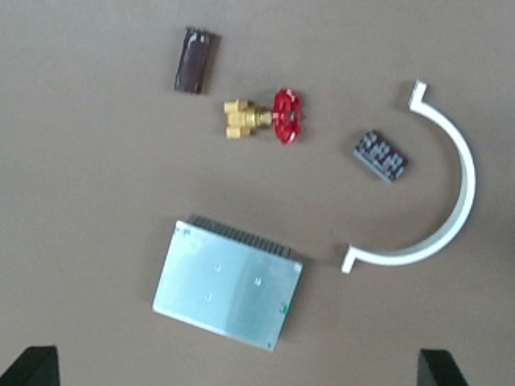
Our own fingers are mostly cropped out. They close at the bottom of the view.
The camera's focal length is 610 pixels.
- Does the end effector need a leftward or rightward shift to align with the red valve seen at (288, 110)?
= right
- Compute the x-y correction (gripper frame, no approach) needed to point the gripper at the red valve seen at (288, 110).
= 20 mm to the right / 66 mm up
